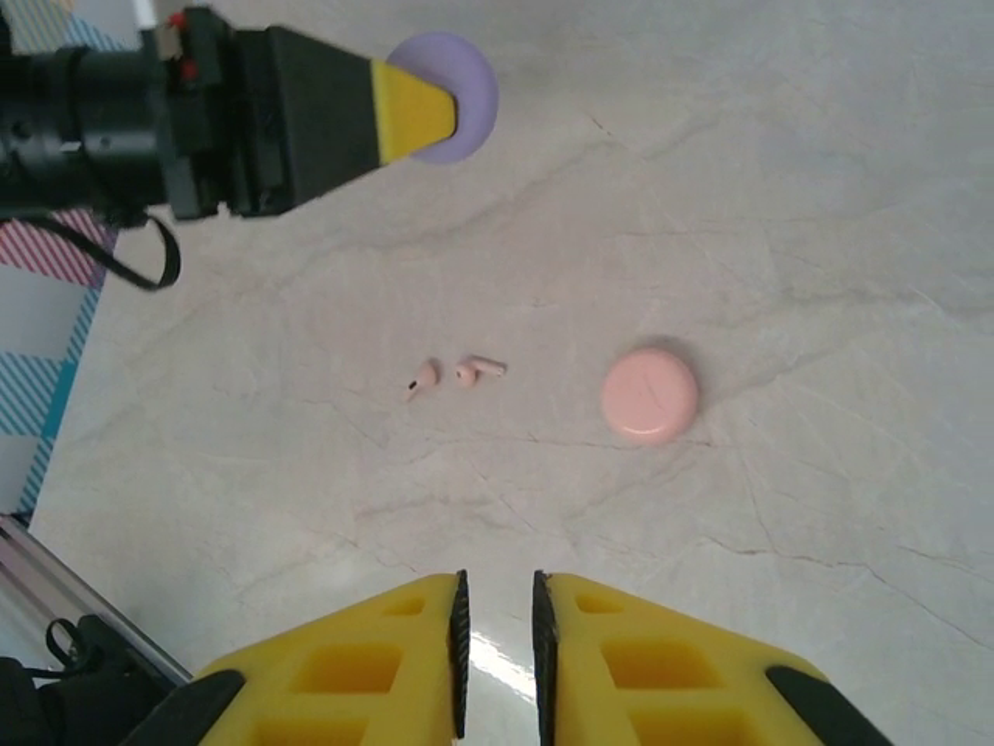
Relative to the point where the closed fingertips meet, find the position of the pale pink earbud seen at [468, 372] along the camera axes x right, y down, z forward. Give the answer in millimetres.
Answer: (-15, -37, 280)
